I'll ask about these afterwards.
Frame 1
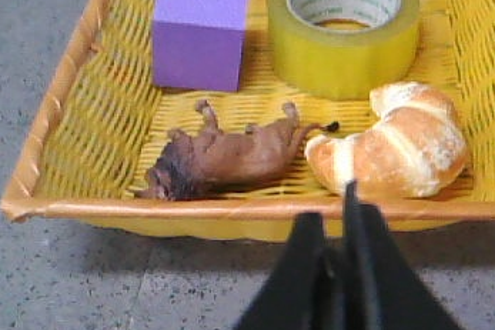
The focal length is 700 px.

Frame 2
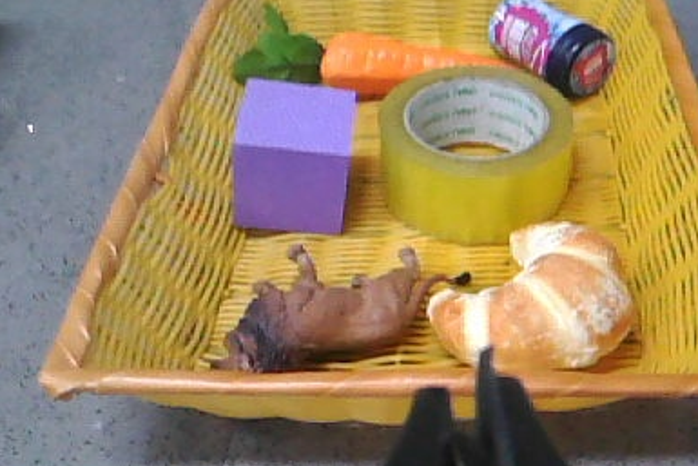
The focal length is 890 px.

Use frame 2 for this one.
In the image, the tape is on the right.
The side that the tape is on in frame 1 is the right.
